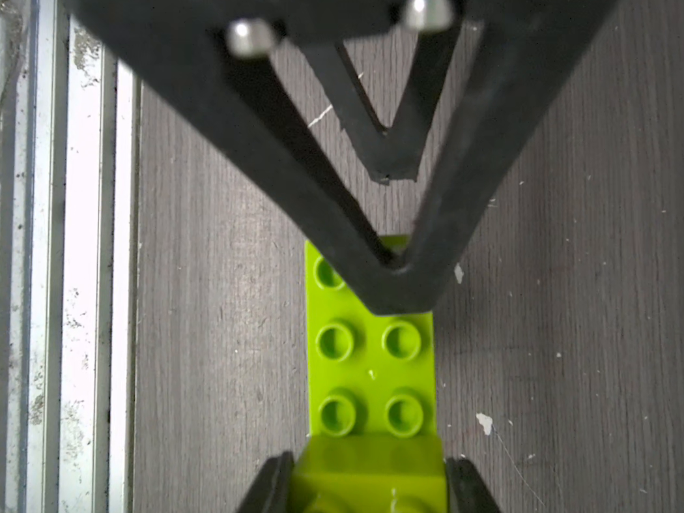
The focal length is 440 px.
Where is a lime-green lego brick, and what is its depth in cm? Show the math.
Pixel: (372, 355)
Edge pixels: (307, 341), (432, 338)
Apparent size = sqrt((432 - 307)**2 + (341 - 338)**2) = 125 px
Physical size ~ 3.0 cm
Depth = focal length * physical size / apparent size = 440 * 3.0 / 125 = 10.6 cm
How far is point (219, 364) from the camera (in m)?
0.240
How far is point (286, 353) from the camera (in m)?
0.237
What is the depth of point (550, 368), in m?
0.222
